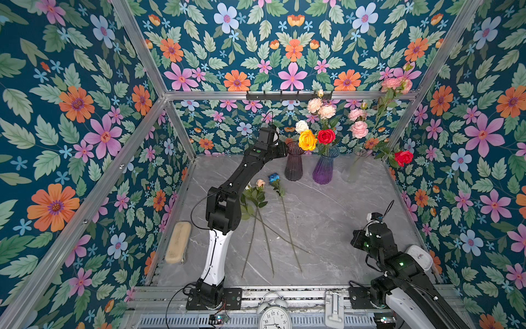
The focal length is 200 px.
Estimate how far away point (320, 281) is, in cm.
79.7
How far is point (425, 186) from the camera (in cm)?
93.1
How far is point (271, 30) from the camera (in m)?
0.751
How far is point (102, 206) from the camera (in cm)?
65.5
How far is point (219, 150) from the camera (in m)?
1.227
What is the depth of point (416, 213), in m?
0.984
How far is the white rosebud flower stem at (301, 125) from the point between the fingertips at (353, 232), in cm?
48.1
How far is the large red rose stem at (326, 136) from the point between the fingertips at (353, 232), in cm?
41.5
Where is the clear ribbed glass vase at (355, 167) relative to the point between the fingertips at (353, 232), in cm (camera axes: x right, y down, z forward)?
8.7, -27.4, 20.0
